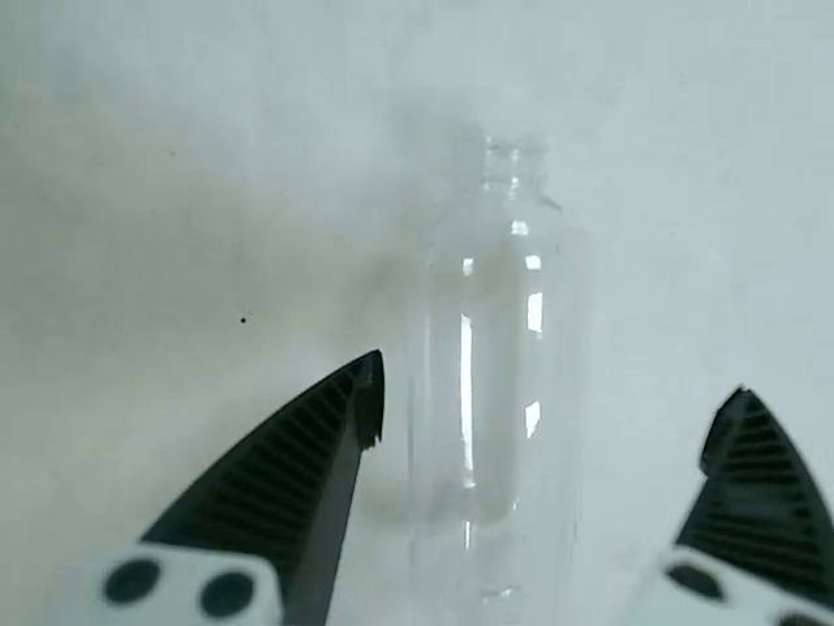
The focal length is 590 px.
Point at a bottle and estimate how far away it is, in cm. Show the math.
Position in the image: (497, 335)
Opposite edges: (412, 379), (579, 384)
Size in pixels = sqrt((579 - 412)^2 + (384 - 379)^2) = 167 px
Real size: about 4.9 cm
Depth = focal length * real size / size in pixels = 590 * 4.9 / 167 = 17.3 cm
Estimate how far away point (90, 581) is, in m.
0.073
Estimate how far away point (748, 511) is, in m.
0.086
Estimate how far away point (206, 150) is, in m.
0.143
